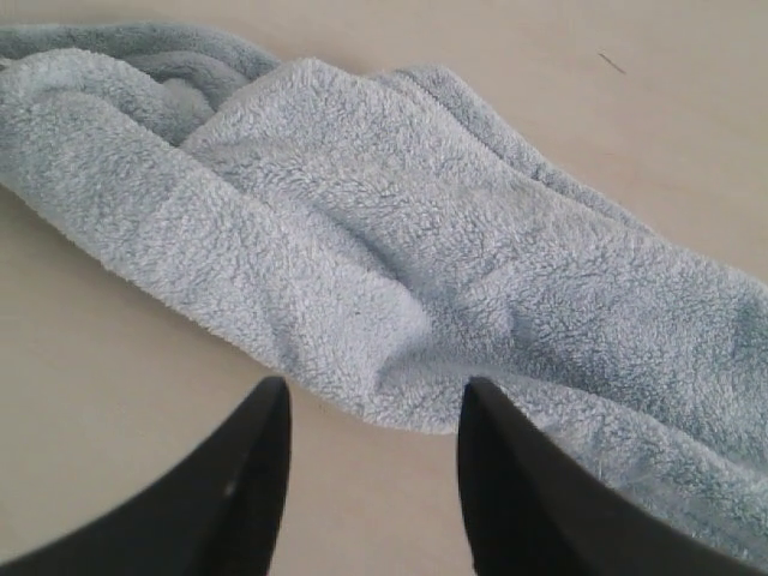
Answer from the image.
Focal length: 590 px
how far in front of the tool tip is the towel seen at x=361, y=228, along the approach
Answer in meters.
about 0.123 m
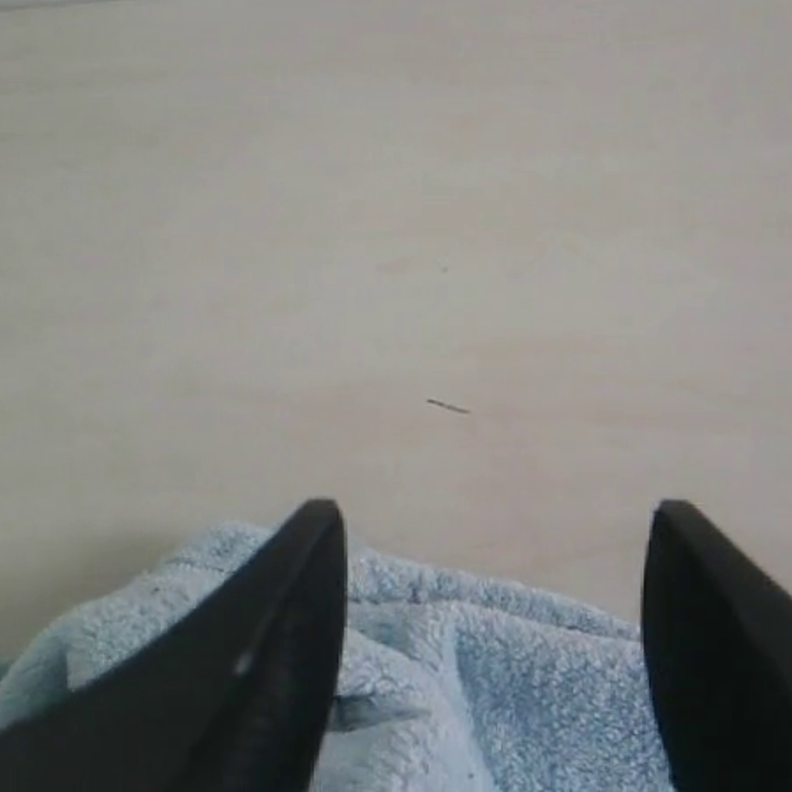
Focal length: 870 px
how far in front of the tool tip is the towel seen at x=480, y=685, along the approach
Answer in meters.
about 0.122 m
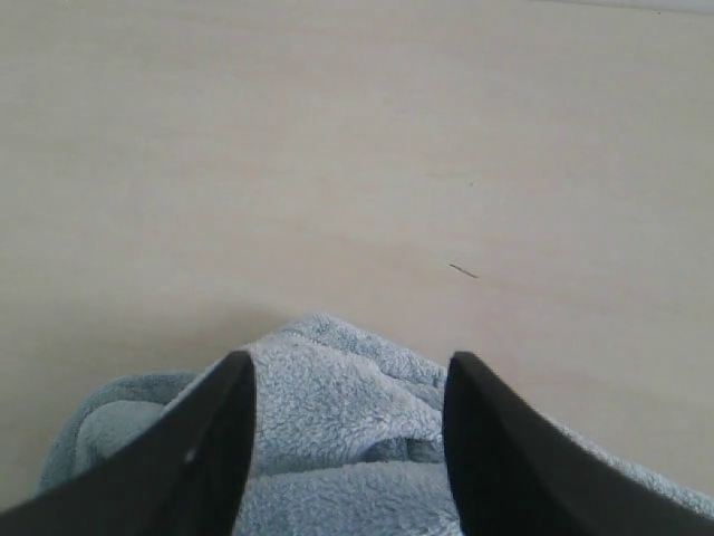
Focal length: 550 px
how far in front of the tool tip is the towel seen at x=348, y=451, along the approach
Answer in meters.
about 0.081 m
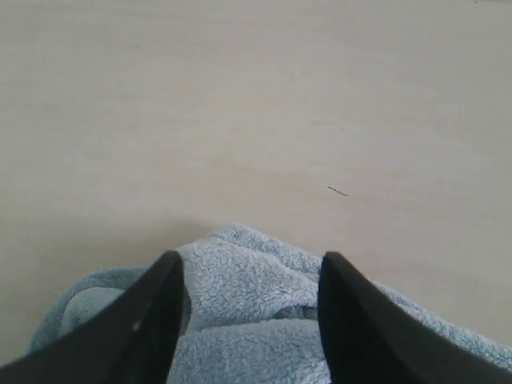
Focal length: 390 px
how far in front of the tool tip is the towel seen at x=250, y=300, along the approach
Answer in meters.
about 0.088 m
